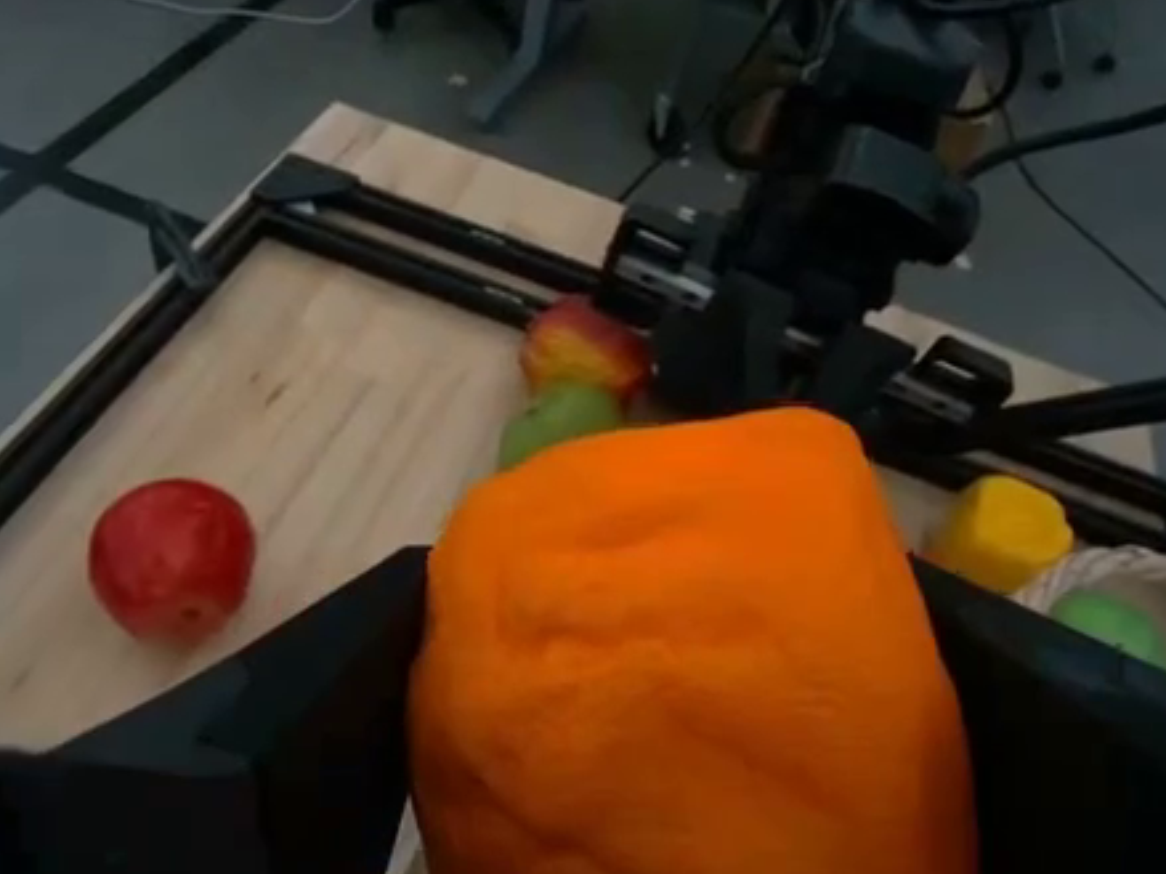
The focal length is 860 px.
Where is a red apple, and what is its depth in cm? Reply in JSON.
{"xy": [176, 537], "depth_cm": 40.7}
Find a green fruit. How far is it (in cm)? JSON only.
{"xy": [577, 410], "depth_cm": 51.8}
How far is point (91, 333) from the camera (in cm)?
160.4
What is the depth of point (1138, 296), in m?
2.129
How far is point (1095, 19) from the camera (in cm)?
301.3
